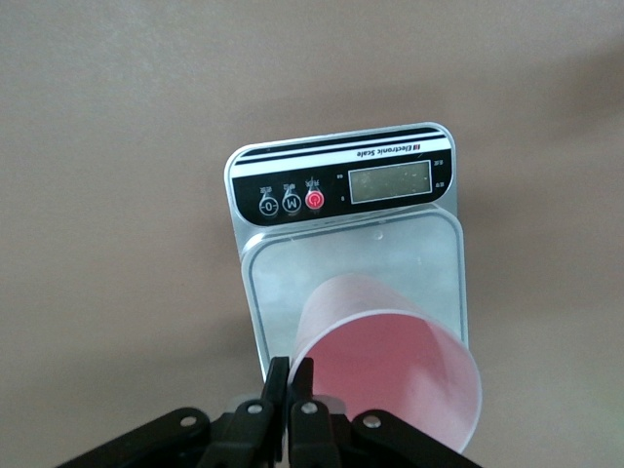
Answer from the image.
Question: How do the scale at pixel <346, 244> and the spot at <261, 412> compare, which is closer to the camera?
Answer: the spot at <261, 412>

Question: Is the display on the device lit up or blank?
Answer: It looks blank

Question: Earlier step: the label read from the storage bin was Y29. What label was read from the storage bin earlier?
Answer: Y29

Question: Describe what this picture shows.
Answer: A black gripper is at the rim of a pink cup over a silver electronic scale on a plain brownish surface.

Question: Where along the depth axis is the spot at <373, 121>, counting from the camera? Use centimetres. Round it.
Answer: 25cm

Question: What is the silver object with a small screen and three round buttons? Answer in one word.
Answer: Scale

